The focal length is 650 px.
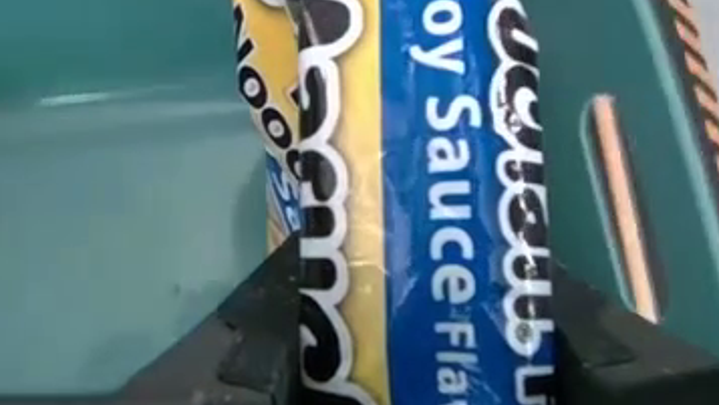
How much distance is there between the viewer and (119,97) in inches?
7.07

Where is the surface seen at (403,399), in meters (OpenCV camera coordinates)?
(0.004, 0.020, 0.069)

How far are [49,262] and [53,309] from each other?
0.040 ft

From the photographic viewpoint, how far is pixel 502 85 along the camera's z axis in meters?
0.07

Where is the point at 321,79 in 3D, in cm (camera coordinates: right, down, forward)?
(-0.4, -1.3, 7.1)

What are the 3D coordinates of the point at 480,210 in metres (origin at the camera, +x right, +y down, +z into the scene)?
(0.012, 0.001, 0.068)

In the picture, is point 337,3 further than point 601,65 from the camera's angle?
No

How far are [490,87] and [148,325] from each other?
0.13 metres

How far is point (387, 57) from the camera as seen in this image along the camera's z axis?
0.07 meters

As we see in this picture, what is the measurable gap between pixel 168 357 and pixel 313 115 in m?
0.03

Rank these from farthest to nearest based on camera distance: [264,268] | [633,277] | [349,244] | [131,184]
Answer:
1. [131,184]
2. [633,277]
3. [264,268]
4. [349,244]

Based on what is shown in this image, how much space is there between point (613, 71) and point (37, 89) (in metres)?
0.15

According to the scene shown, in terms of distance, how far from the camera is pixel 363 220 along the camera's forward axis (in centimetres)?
6.9

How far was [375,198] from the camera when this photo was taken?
0.228ft

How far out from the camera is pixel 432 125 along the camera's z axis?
69 mm

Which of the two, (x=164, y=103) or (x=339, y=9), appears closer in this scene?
(x=339, y=9)

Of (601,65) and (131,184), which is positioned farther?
(131,184)

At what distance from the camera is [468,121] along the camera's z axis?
0.226ft

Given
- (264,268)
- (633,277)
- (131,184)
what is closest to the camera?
(264,268)

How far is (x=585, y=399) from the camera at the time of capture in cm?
6.4

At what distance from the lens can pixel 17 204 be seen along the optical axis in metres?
0.17

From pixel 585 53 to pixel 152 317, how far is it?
0.417 ft

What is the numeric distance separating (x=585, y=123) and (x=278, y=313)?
0.11 meters
